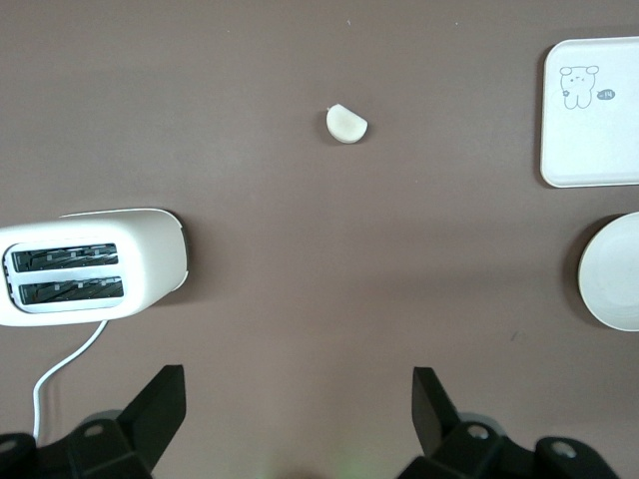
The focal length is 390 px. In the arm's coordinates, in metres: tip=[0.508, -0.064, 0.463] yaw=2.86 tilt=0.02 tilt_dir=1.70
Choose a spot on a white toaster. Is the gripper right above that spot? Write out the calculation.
White toaster: pixel (88, 267)
Going straight down, the gripper lands at: (313, 250)
Offset right in the picture ~ -0.283 m
Offset up in the picture ~ 0.002 m
Picture right, in the arm's axes = (cos(yaw), sin(yaw)) = (cos(2.86), sin(2.86)) = (-0.961, 0.278)
Picture up, in the arm's axes = (-sin(yaw), cos(yaw)) = (-0.278, -0.961)
Move = offset right * picture right + offset up * picture up = -0.283 * (-0.961, 0.278) + 0.002 * (-0.278, -0.961) = (0.271, -0.081) m
Target = tip + move = (0.508, -0.064) + (0.271, -0.081) = (0.779, -0.145) m
Length of the move = sqrt(0.271**2 + (-0.081)**2) = 0.283 m
Lined up (within 0.02 m)? 0.283 >= 0.02, so no
